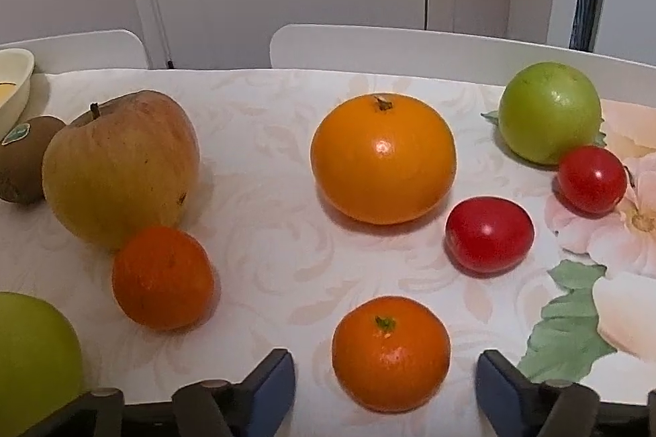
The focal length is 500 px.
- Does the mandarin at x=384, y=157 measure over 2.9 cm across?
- Yep
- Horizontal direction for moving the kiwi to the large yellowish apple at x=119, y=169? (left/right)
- Right
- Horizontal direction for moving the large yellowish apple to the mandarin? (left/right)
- Right
